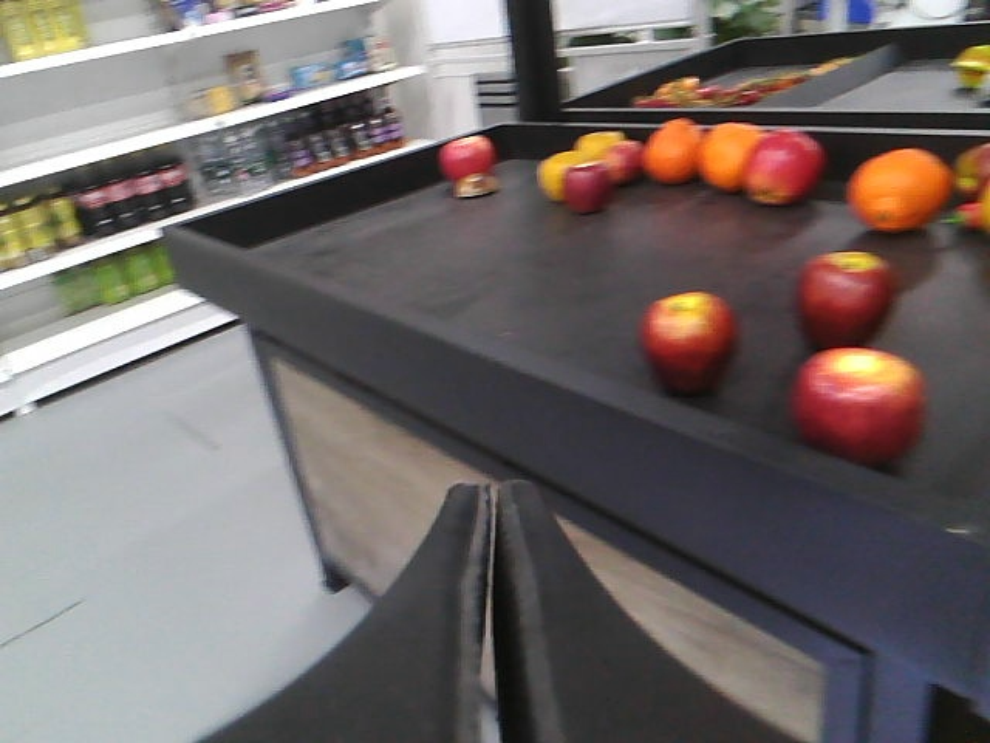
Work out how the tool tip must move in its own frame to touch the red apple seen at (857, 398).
right: 23.3 centimetres; down: 13.0 centimetres; forward: 33.3 centimetres

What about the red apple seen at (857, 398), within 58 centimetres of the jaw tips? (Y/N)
Y

